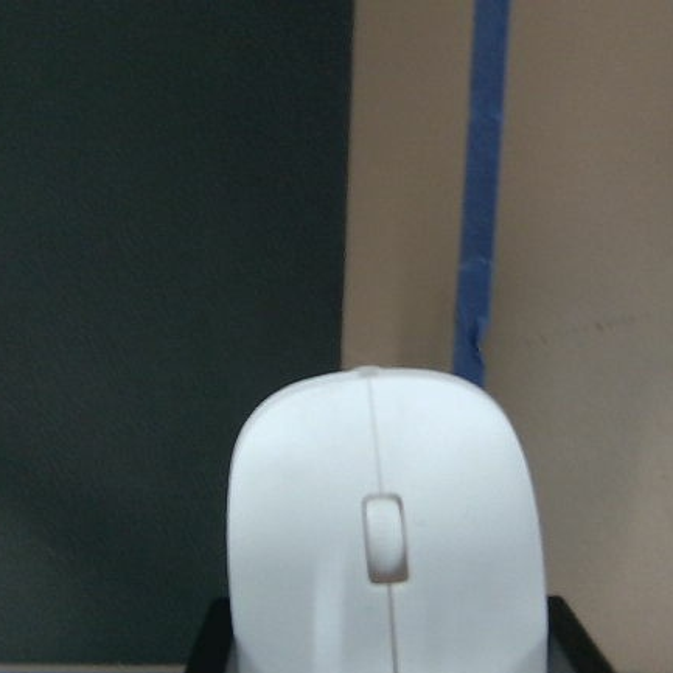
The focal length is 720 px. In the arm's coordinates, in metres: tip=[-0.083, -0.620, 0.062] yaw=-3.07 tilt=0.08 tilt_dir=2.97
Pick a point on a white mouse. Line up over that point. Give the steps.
White mouse: at (389, 602)
Where the gripper would land: (386, 635)
Offset right in the image ≈ -0.003 m
Offset up in the image ≈ 0.020 m
Image right, in the arm's axes = (cos(yaw), sin(yaw)) = (cos(-3.07), sin(-3.07)) = (-0.997, -0.072)
Image up, in the arm's axes = (-sin(yaw), cos(yaw)) = (0.072, -0.997)
Move = offset right × image right + offset up × image up = -0.003 × (-0.997, -0.072) + 0.020 × (0.072, -0.997) = (0.004, -0.020) m
Goal = tip + move = (-0.083, -0.620) + (0.004, -0.020) = (-0.079, -0.640) m
Distance to move = √(0.004² + (-0.020)²) = 0.02040 m
Already lined up (within 0.02 m)? 0.02040 ≥ 0.02, so no
